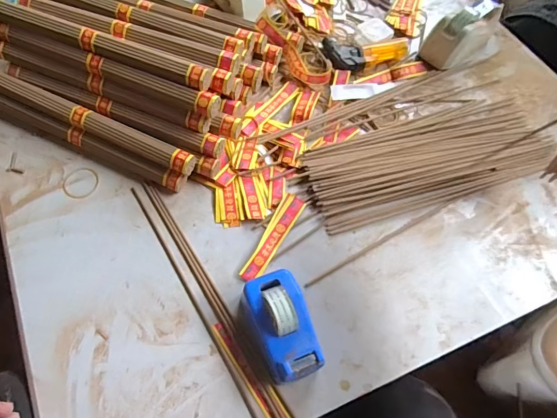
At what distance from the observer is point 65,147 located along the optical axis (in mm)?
466

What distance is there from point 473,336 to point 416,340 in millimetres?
59

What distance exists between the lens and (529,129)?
0.56 m

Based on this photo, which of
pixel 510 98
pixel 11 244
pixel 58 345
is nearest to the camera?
pixel 58 345

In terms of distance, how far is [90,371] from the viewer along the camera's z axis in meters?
0.35

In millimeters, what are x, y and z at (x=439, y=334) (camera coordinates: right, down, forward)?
(166, 133, 420)

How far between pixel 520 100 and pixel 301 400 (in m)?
0.51

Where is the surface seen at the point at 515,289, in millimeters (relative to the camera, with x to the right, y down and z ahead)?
(257, 91, 453)

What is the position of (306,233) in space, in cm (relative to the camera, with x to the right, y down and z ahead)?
(3.1, 3.0, 45.6)

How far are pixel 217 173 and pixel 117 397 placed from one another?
269mm

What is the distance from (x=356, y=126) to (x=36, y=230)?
1.410 ft

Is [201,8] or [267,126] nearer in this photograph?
[267,126]

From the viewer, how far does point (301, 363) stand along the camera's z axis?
0.34 metres

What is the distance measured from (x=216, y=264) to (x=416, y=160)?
11.36 inches

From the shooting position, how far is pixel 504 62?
62.3cm

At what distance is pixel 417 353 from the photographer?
407 mm

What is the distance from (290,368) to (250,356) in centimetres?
6.3

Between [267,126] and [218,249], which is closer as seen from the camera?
[218,249]

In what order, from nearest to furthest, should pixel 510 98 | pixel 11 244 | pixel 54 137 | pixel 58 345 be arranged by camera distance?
1. pixel 58 345
2. pixel 11 244
3. pixel 54 137
4. pixel 510 98

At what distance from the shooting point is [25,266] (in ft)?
1.26

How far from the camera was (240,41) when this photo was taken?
0.48 m

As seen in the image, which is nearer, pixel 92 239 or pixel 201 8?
pixel 92 239

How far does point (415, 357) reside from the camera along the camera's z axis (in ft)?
1.33
